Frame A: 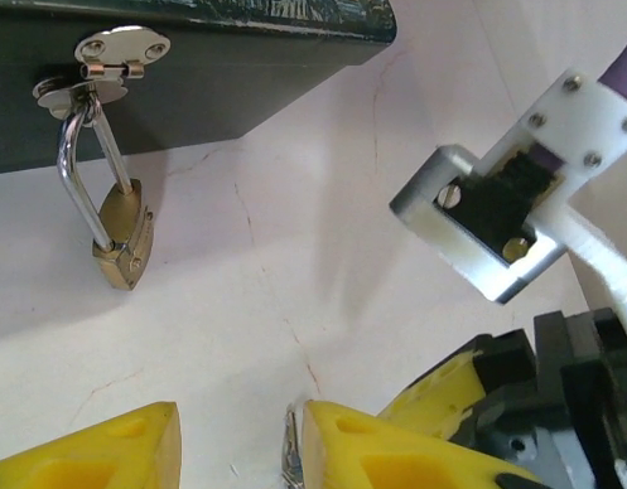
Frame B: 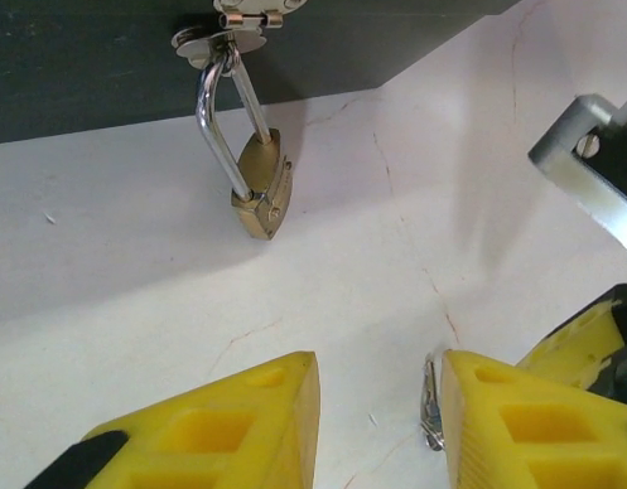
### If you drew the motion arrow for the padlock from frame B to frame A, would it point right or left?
left

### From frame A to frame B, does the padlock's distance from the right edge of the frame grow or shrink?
shrink

